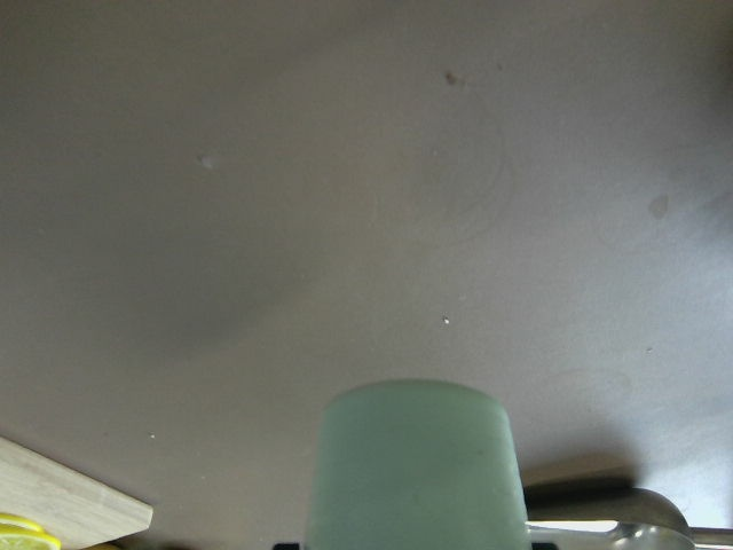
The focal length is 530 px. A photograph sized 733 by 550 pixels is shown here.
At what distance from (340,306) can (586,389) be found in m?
0.174

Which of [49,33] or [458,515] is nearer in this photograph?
[458,515]

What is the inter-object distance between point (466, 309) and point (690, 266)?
0.379 feet

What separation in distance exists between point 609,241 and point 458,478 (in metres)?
0.174

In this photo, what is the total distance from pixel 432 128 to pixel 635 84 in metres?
0.080

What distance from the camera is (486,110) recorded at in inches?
8.28

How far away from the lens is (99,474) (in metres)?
0.373

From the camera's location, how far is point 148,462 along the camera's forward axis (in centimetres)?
36.5

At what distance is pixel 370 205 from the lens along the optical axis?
0.777 feet

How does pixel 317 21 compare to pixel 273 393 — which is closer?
pixel 317 21

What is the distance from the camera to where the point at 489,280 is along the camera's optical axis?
0.888ft

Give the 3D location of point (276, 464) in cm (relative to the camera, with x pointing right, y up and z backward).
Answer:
(-6.5, -13.6, -37.6)

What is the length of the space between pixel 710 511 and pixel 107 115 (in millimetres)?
547

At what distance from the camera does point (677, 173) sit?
234 mm

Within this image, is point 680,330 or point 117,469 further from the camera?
point 117,469

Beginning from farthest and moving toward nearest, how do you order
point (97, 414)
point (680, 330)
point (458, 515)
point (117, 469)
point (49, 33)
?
1. point (117, 469)
2. point (97, 414)
3. point (680, 330)
4. point (49, 33)
5. point (458, 515)

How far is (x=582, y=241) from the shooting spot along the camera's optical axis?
0.257m

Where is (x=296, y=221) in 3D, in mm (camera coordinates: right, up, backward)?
(-33, 23, -240)

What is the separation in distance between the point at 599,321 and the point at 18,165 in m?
0.292

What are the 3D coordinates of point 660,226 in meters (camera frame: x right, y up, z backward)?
(0.140, 0.023, -0.254)

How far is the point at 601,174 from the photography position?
0.233 m

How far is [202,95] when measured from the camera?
200 mm

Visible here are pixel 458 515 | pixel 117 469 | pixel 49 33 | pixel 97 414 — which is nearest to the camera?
pixel 458 515
